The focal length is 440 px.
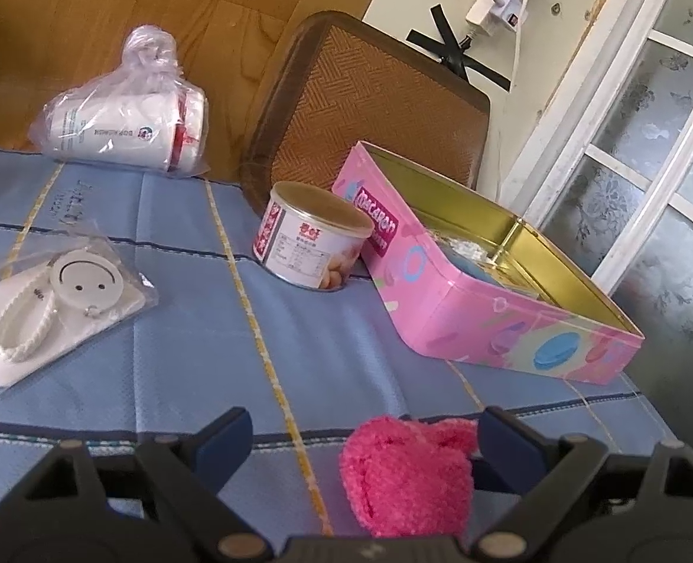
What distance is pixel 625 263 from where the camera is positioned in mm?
574

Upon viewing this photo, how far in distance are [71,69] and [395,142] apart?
0.41m

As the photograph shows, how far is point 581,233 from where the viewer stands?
68.3cm

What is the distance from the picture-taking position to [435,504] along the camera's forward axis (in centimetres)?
14.8

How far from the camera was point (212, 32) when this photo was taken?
0.42 meters

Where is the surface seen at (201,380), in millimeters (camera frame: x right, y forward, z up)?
(-71, 203, -47)

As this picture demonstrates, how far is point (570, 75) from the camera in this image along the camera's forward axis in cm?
65.6

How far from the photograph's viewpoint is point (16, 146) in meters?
0.33

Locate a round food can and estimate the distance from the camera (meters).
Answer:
(311, 236), 0.302 meters

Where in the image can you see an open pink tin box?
[485,284]

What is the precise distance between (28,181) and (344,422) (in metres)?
0.31

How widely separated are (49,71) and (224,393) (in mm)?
409

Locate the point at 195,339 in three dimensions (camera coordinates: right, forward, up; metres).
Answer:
(-0.081, 0.226, -0.030)

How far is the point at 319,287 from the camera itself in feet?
1.05

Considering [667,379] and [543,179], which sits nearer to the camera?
[667,379]

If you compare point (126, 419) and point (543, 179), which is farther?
point (543, 179)

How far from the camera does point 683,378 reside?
48.4 cm

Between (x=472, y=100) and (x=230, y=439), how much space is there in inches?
23.98

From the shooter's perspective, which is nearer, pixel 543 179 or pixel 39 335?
pixel 39 335
